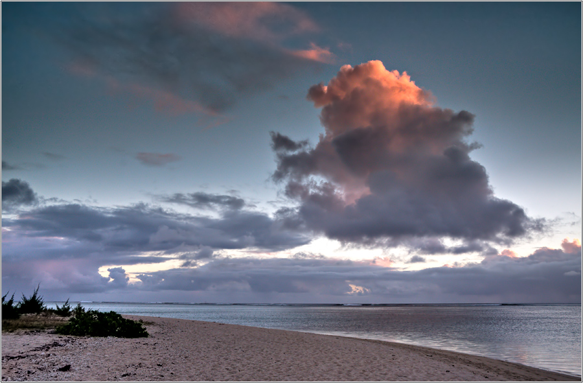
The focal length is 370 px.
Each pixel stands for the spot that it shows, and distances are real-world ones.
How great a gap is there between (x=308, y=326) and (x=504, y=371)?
4129 cm

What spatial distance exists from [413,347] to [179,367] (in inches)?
775

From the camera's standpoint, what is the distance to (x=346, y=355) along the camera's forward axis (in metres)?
18.9

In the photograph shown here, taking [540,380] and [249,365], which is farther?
[540,380]

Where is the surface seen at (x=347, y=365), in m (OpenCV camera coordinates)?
(2.50, 7.76, 16.56)

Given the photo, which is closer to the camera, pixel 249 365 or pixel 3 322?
pixel 249 365

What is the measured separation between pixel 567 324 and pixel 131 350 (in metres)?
78.2

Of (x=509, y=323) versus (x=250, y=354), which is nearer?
(x=250, y=354)

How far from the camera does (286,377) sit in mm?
14164

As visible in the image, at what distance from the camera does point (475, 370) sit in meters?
18.6

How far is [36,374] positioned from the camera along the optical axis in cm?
1190

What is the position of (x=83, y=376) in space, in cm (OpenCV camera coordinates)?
(-692, 616, 1231)

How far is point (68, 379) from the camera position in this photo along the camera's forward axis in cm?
1202

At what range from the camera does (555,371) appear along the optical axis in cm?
2155

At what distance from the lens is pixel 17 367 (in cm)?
1230

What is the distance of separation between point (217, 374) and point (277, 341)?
9.57 metres

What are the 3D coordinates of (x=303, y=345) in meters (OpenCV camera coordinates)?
(0.70, 9.01, 21.66)

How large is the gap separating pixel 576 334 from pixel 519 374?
131 ft

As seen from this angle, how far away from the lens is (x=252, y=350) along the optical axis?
19.4 metres

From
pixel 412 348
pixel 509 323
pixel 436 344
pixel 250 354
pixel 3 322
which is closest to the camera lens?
pixel 250 354

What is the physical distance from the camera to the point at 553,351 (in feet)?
101

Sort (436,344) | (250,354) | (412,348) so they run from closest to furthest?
(250,354)
(412,348)
(436,344)

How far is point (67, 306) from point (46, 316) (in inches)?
146
